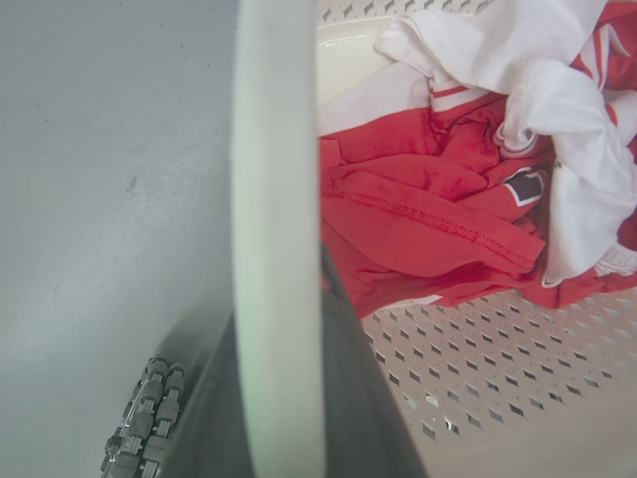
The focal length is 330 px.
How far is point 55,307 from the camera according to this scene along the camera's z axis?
21.3 centimetres

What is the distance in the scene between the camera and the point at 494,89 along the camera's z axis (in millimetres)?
190

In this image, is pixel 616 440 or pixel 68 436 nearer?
pixel 616 440

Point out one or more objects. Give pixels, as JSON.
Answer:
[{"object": "white side handle", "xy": [274, 166]}]

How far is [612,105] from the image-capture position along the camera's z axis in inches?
7.67

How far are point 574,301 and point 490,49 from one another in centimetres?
18.7

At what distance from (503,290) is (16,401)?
1.261 ft

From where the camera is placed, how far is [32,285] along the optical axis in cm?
20.6

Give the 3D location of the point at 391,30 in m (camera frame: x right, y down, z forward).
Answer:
(0.047, -0.132, 0.202)

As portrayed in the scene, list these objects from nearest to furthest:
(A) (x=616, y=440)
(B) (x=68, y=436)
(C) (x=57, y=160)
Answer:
(A) (x=616, y=440)
(C) (x=57, y=160)
(B) (x=68, y=436)

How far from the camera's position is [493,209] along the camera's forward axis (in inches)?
7.88

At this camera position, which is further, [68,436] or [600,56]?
[68,436]

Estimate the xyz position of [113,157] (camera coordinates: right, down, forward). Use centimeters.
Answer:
(-13.1, -5.2, 19.7)

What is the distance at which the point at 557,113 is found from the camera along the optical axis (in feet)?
0.605

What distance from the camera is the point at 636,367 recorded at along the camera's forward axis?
197 millimetres

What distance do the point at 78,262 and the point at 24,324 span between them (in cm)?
6.2

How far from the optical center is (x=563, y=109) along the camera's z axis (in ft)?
0.602

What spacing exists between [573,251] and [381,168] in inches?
5.03
